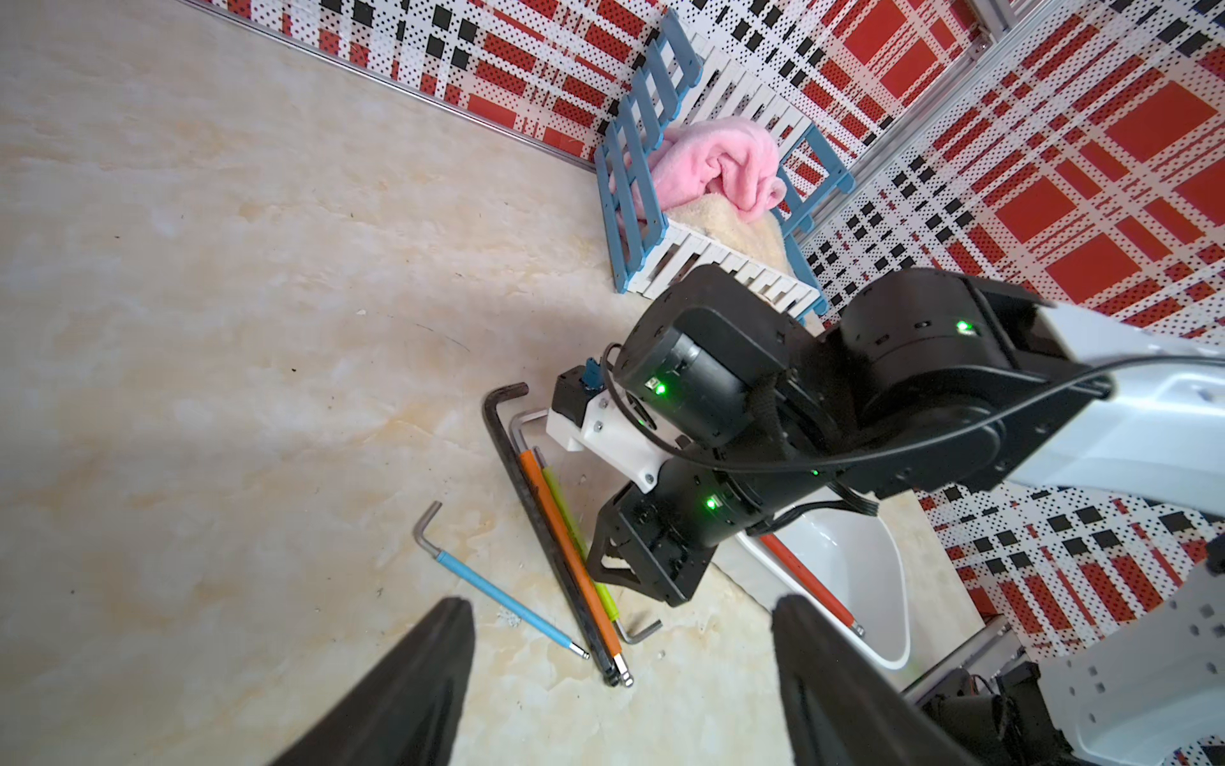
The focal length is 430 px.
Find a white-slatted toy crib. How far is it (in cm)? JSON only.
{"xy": [691, 83], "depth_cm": 48.3}
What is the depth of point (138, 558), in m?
0.215
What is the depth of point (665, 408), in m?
0.195
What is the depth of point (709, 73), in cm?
62.7
